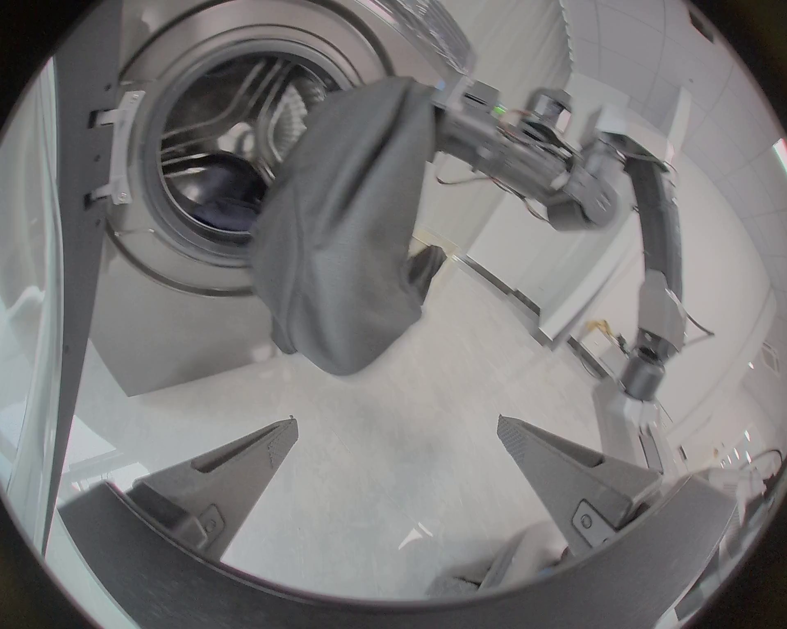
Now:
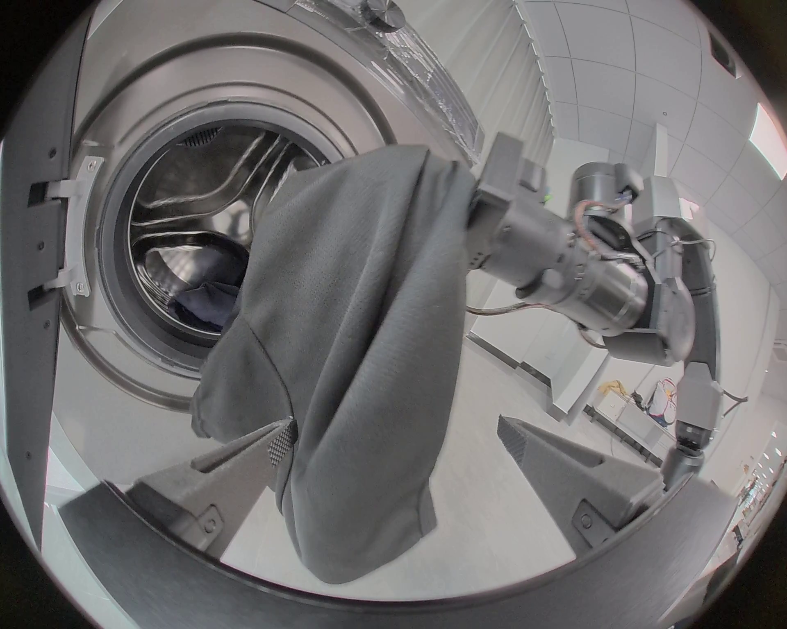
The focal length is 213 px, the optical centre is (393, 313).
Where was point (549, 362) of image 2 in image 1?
[541, 293]
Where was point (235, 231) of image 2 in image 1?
[240, 150]
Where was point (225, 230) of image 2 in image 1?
[231, 149]
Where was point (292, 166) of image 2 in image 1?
[292, 87]
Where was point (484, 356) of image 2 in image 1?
[479, 281]
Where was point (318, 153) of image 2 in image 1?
[322, 74]
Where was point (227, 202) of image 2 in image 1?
[230, 125]
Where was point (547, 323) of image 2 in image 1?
[543, 254]
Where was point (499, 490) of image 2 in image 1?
[481, 391]
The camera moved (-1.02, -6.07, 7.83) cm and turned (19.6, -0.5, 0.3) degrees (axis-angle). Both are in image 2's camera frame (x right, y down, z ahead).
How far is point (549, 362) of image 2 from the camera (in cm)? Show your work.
In image 1: (541, 293)
Lens distortion: too large to triangulate
Estimated depth ≈ 206.8 cm
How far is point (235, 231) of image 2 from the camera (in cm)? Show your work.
In image 1: (240, 150)
Lens distortion: too large to triangulate
Estimated depth ≈ 37.3 cm
